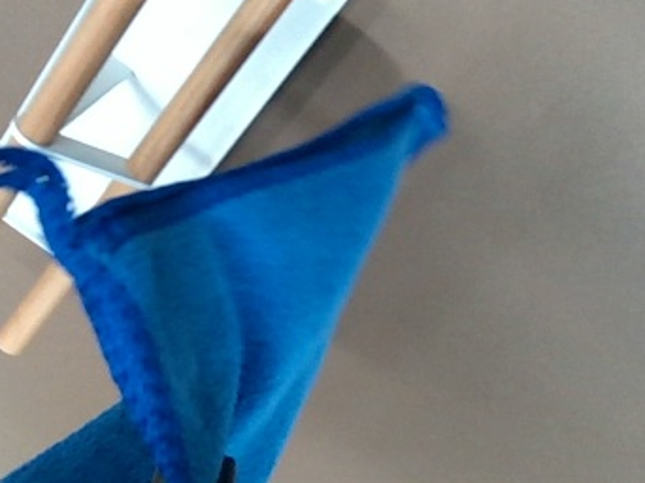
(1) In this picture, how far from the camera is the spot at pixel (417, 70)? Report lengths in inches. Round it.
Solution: Approximately 15 inches.
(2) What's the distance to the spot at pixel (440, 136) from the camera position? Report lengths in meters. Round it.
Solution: Approximately 0.40 meters.
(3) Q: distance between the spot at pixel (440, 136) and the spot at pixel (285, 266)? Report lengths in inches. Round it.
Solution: Approximately 10 inches.
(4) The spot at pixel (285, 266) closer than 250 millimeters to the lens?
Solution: Yep.
